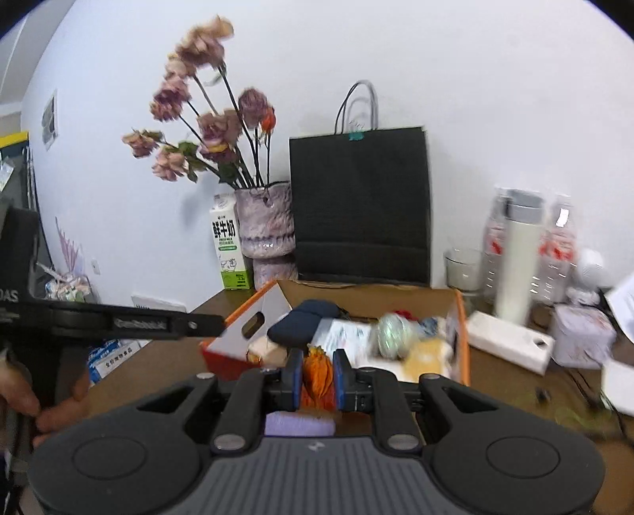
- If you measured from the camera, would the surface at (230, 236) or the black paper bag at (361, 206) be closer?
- The black paper bag at (361, 206) sits closer.
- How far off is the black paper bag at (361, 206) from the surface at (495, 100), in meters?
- I'd say 0.346 m.
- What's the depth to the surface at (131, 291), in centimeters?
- Approximately 119.7 cm.
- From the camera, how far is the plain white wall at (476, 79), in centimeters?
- Estimated at 39.3 cm.
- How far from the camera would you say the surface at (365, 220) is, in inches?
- The surface at (365, 220) sits about 19.9 in away.
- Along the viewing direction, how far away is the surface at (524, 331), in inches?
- It's 14.8 in away.
